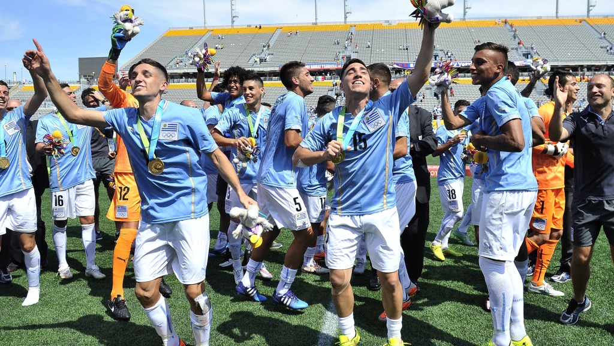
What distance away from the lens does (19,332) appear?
4.20 m

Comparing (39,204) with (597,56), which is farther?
(597,56)

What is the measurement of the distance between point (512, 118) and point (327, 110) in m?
3.79

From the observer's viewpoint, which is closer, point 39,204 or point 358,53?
point 39,204

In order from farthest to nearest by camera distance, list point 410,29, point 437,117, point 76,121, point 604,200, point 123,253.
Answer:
point 410,29, point 437,117, point 123,253, point 604,200, point 76,121

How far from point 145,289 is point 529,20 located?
5917 cm

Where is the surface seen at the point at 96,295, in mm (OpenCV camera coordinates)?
(-2482, 1448, 5180)

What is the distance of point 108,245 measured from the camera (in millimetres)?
7531

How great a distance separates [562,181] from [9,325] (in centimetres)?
619

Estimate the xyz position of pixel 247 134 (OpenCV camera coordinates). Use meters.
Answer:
(-0.77, -0.50, 5.75)

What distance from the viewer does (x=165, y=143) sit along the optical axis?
3.32 m

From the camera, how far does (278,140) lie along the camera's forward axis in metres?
4.76

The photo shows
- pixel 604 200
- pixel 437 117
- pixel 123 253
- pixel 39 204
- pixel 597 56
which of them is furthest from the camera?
pixel 597 56

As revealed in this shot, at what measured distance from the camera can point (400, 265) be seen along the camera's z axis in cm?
442

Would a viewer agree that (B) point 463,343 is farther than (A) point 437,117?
No

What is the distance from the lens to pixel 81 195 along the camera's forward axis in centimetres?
594

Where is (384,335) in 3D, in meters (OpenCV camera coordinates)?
(0.71, 1.50, 4.06)

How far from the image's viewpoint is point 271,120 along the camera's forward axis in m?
4.90

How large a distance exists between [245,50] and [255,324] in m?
49.0

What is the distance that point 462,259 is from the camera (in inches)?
258

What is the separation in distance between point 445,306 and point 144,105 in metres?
3.60

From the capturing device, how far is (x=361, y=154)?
11.6 ft

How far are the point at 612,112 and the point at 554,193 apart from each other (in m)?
1.27
